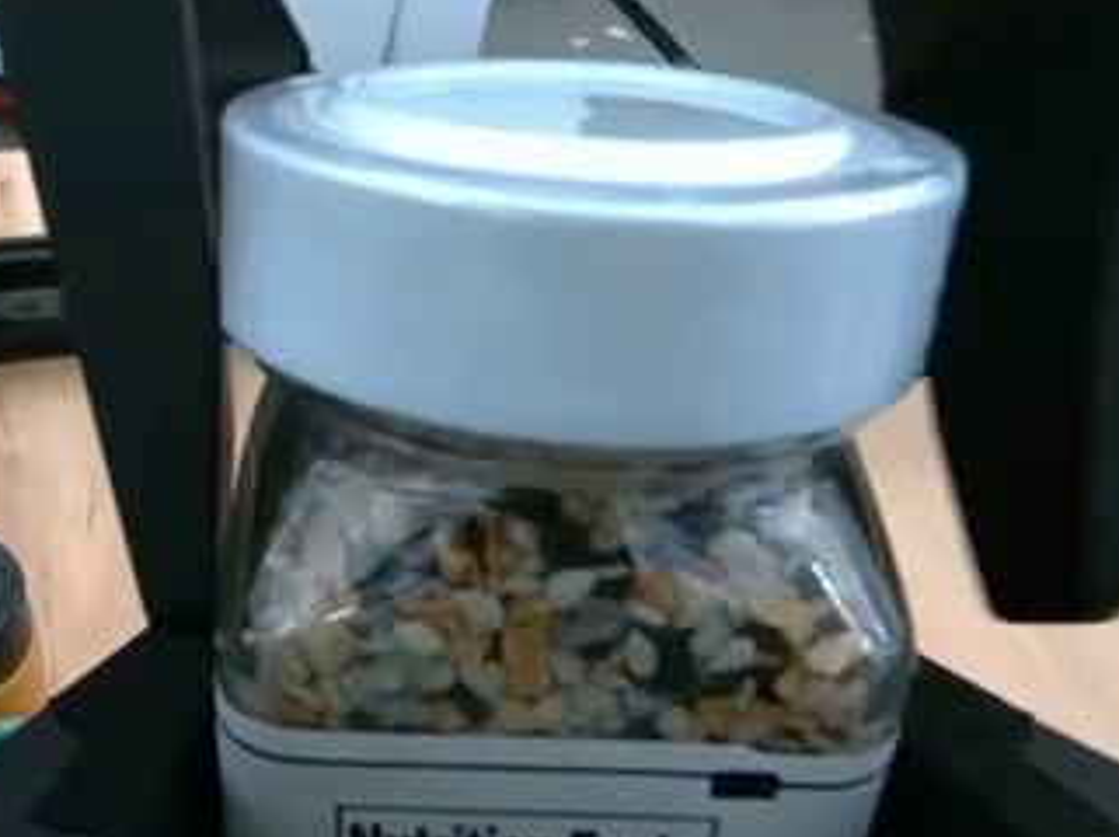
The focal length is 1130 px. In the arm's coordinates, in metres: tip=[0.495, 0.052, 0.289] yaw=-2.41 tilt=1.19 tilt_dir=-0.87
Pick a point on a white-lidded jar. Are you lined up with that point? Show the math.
White-lidded jar: at (576, 577)
Where the gripper would land, going straight down: (508, 619)
Gap right in the image ~ -0.003 m
Gap up in the image ~ -0.027 m (as if seen from straight overhead; perspective puts the point's pixel above the landing spot)
Image right, in the arm's axes = (cos(yaw), sin(yaw)) = (cos(-2.41), sin(-2.41)) = (-0.744, -0.668)
Image up, in the arm's axes = (-sin(yaw), cos(yaw)) = (0.668, -0.744)
Move = gap right * image right + gap up * image up = -0.003 * (-0.744, -0.668) + (-0.027) * (0.668, -0.744) = (-0.016, 0.022) m
Goal = tip + move = (0.495, 0.052) + (-0.016, 0.022) = (0.479, 0.074) m
Distance to move = sqrt((-0.016)**2 + 0.022**2) = 0.027 m
Lined up (within 0.02 m)? 0.027 >= 0.02, so no
